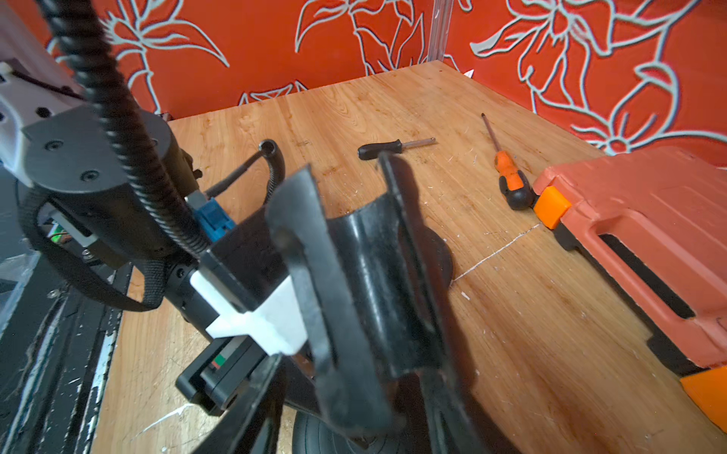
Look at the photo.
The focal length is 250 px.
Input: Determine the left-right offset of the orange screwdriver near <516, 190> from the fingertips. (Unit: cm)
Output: Right by 20.6 cm.
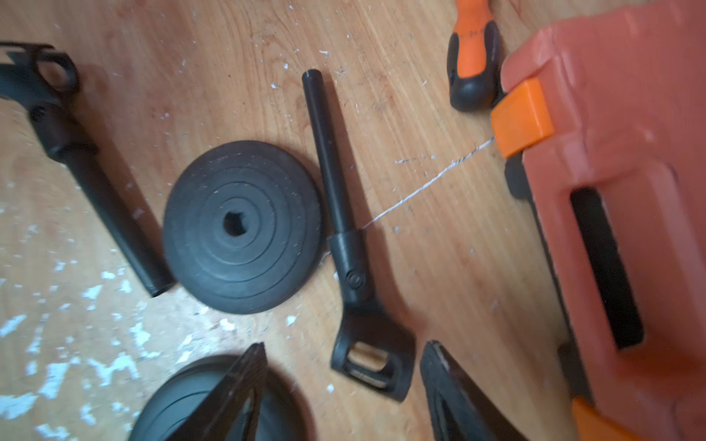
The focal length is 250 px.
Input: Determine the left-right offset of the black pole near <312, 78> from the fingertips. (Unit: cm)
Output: Left by 2.6 cm.
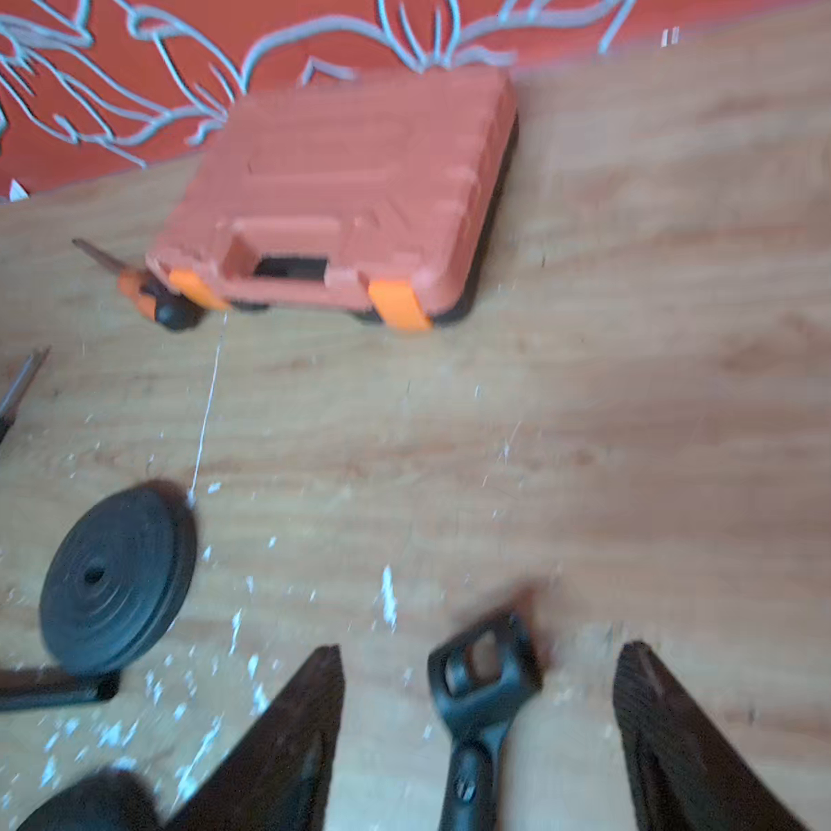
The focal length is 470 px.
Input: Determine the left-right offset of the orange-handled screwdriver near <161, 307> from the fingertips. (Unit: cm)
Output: Left by 26.5 cm.
